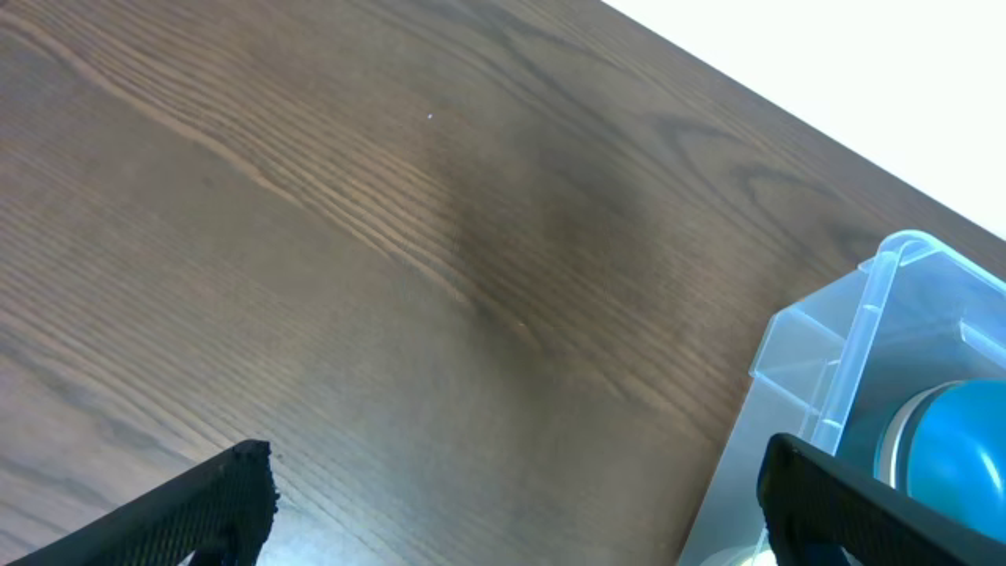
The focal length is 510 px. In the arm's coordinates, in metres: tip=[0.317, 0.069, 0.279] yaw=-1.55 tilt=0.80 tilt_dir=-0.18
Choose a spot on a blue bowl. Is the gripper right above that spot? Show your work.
Blue bowl: at (951, 448)
Going straight down, the gripper lands at: (423, 455)
Gap right in the picture ≈ 0.339 m
Gap up in the picture ≈ 0.007 m
Picture right, in the arm's axes = (cos(yaw), sin(yaw)) = (cos(-1.55), sin(-1.55)) = (0.021, -1.000)
Picture up, in the arm's axes = (-sin(yaw), cos(yaw)) = (1.000, 0.021)
Move = gap right * picture right + gap up * picture up = 0.339 * (0.021, -1.000) + 0.007 * (1.000, 0.021) = (0.014, -0.339) m
Goal = tip + move = (0.317, 0.069) + (0.014, -0.339) = (0.331, -0.270) m
Distance to move = sqrt(0.014^2 + (-0.339)^2) = 0.339 m
Lined up (within 0.02 m)? 0.339 >= 0.02, so no
